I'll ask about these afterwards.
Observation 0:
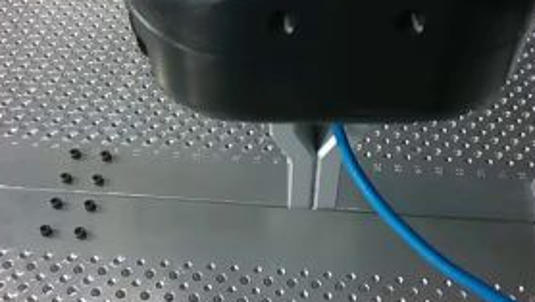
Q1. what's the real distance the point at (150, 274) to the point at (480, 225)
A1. That's roughly 29.6 centimeters.

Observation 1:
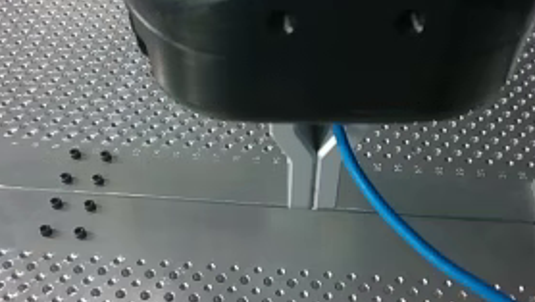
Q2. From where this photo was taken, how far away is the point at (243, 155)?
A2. The camera is 58.0 centimeters from the point at (243, 155).

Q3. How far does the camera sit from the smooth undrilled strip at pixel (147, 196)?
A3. That's 54.5 centimeters.

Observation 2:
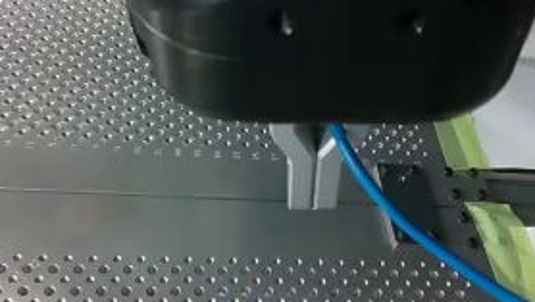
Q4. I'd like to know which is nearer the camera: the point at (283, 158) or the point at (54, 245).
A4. It's the point at (54, 245).

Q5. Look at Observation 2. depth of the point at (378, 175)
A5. Depth: 61.0 centimeters.

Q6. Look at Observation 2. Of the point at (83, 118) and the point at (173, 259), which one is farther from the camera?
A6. The point at (83, 118) is farther.

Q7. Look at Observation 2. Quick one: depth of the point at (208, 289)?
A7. The point at (208, 289) sits about 49.6 centimeters away.

